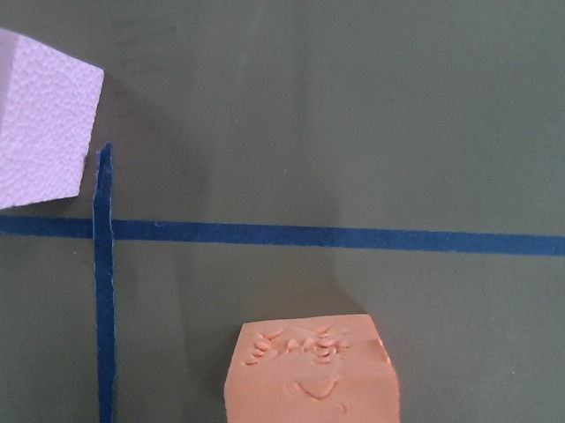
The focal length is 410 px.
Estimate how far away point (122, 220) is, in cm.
19.6
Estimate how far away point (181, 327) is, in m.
0.203
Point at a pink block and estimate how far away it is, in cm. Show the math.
Position in the image: (49, 90)
Endpoints: (51, 48), (51, 198)
Span in the image = 198 - 48 = 150 px
Real span ≈ 6.0 cm
Depth = focal length · real span / span in the image = 410 · 6.0 / 150 = 16.4 cm
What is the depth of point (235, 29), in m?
0.184
